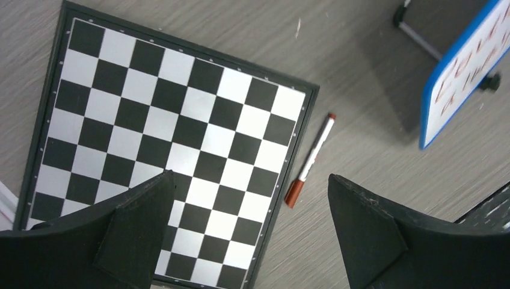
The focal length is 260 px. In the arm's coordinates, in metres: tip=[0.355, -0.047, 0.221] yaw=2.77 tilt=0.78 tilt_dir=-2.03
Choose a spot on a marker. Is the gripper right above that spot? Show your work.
Marker: at (296, 186)
Where the gripper would land: (240, 146)
Error right in the image ≈ 0.077 m
Error up in the image ≈ -0.058 m
Image right, in the arm's axes = (cos(yaw), sin(yaw)) = (cos(2.77), sin(2.77)) = (-0.932, 0.363)
Image up, in the arm's axes = (-sin(yaw), cos(yaw)) = (-0.363, -0.932)
Move = error right * image right + error up * image up = 0.077 * (-0.932, 0.363) + (-0.058) * (-0.363, -0.932) = (-0.051, 0.082) m
Target = tip + move = (0.355, -0.047) + (-0.051, 0.082) = (0.304, 0.035) m
Length of the move = sqrt((-0.051)^2 + 0.082^2) = 0.097 m
Lined up (within 0.02 m)? 0.097 >= 0.02, so no
